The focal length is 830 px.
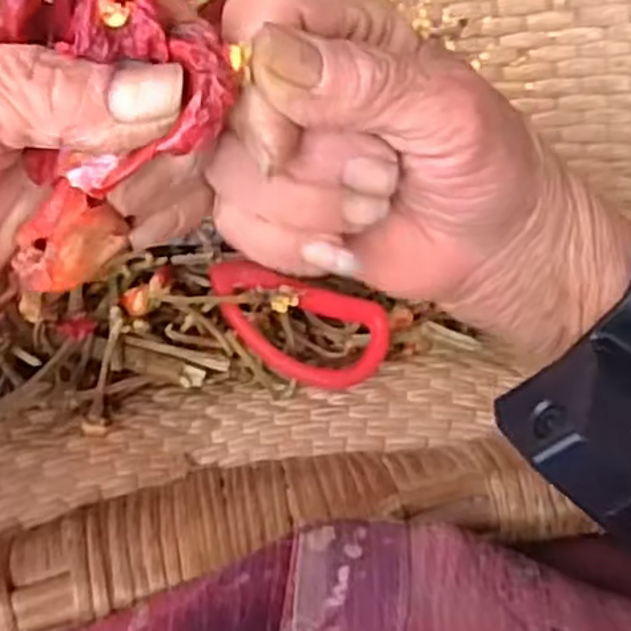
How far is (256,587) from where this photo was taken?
23.6cm

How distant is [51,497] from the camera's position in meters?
0.302

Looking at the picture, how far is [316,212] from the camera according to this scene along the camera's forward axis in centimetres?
20.9

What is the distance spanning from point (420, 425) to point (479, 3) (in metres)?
0.183

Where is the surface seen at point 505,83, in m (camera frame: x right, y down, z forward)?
(0.086, -0.105, 0.365)

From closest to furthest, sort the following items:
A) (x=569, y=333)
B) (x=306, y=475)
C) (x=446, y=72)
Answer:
(x=446, y=72) < (x=569, y=333) < (x=306, y=475)

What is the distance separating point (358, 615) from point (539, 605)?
58mm

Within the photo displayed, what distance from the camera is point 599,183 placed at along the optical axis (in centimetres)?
36.2

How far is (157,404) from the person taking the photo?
336mm

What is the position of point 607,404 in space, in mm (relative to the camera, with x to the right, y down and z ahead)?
(74, 21, 222)

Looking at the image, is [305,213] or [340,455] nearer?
[305,213]

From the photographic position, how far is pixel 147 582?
0.886 feet

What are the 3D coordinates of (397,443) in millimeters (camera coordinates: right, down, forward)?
(30, 46, 326)

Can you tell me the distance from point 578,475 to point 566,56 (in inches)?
8.25

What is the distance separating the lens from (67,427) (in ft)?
1.034

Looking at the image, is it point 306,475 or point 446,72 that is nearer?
point 446,72

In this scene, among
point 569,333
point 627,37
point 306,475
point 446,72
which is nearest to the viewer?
point 446,72

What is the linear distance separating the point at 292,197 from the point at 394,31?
0.052 m

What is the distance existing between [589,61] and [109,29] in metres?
0.252

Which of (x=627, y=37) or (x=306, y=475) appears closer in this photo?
(x=306, y=475)

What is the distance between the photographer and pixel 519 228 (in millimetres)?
233

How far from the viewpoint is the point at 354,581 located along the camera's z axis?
0.243m

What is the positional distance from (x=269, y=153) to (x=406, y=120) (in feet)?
0.113
